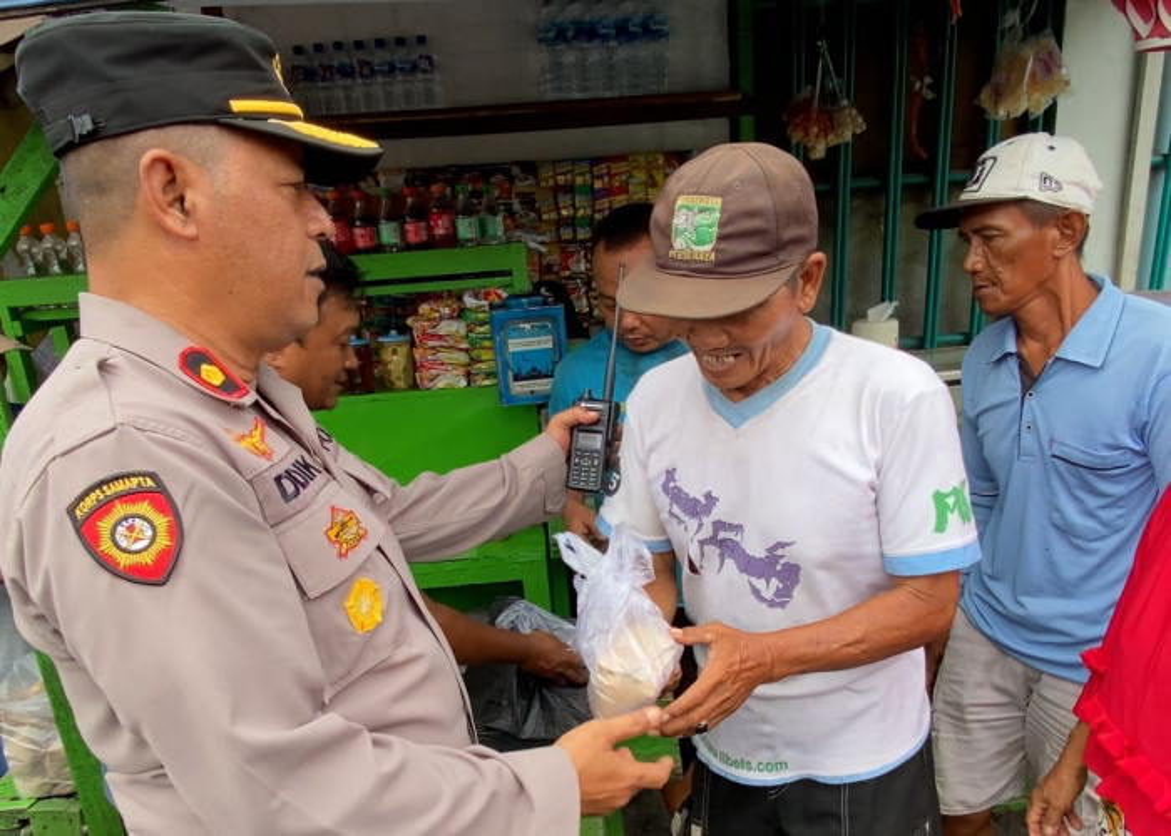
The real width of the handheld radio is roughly 0.05 meters.
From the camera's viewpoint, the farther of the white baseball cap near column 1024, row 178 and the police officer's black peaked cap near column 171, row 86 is the white baseball cap.
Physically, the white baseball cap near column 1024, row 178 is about 0.24 meters in length.
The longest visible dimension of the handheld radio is 0.30 meters.
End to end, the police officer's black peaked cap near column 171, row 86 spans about 0.29 meters.
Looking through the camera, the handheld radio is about 1.22 meters away.
